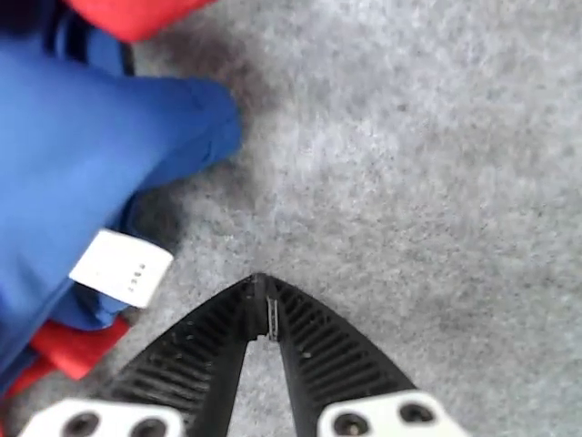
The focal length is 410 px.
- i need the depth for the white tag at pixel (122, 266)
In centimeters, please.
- 8.0 centimeters
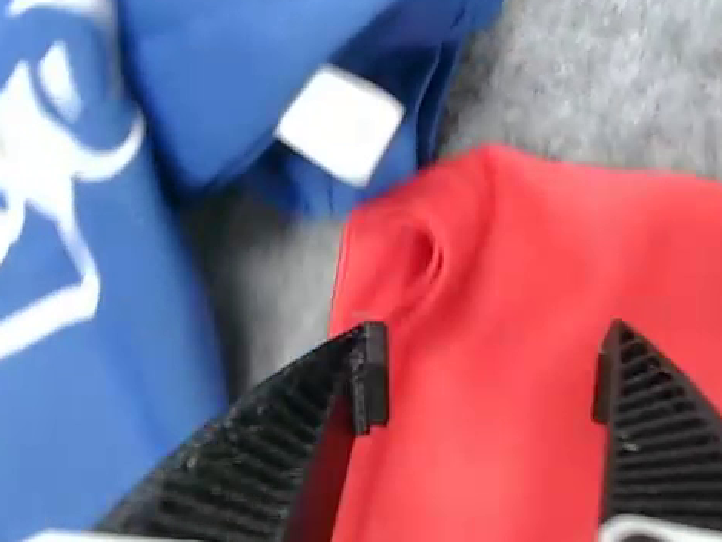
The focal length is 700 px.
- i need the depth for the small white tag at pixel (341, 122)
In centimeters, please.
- 10.5 centimeters
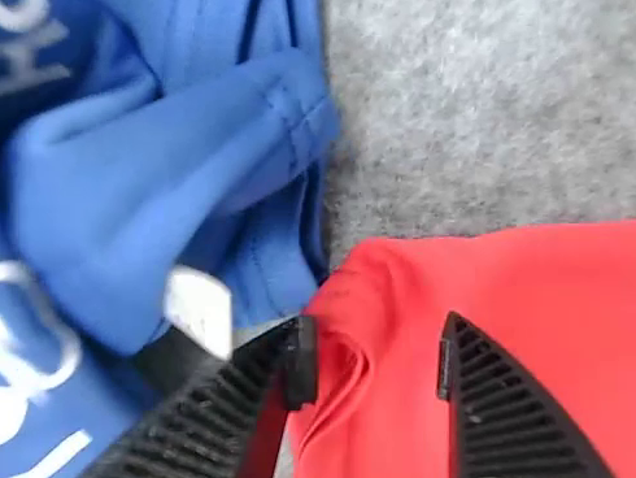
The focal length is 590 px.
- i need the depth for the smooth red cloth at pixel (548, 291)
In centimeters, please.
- 13.7 centimeters
